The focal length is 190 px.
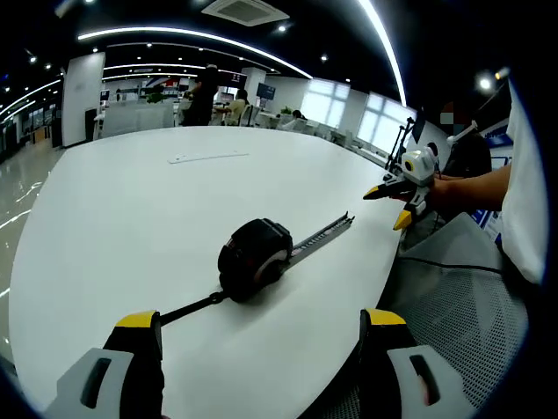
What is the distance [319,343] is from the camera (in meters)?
0.17

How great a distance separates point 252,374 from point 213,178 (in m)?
0.41

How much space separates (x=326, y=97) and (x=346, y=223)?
6.24 metres

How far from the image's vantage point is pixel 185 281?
193 mm

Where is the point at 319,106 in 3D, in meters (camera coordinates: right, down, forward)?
(1.363, -3.403, 5.422)

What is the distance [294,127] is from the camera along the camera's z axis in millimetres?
3584

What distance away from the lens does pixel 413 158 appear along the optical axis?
315mm

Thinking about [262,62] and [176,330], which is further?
[262,62]

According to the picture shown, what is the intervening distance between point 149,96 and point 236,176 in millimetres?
4362

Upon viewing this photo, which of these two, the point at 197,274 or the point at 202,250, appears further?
the point at 202,250

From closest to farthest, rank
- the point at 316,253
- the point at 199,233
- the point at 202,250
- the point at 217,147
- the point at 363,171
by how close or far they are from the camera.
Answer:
1. the point at 202,250
2. the point at 199,233
3. the point at 316,253
4. the point at 217,147
5. the point at 363,171

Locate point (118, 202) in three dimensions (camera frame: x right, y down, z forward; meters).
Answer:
(-0.313, -0.021, 0.264)

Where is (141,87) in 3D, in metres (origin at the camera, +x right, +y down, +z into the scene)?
(-3.945, -3.707, 3.448)

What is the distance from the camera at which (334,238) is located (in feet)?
1.16

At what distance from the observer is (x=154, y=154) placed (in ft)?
1.61

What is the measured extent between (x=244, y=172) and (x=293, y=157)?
0.37 metres

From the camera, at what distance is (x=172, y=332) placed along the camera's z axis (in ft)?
0.44

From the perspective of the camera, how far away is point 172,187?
1.167 ft

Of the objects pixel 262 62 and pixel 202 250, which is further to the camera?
pixel 262 62

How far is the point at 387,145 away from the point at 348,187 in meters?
5.07

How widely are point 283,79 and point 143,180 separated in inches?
289.79

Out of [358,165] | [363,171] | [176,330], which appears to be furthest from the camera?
[358,165]

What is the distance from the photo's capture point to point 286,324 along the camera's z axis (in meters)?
0.18
